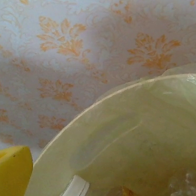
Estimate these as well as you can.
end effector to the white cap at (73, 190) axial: 5.6 centimeters.
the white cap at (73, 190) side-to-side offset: Left 5.1 centimeters.
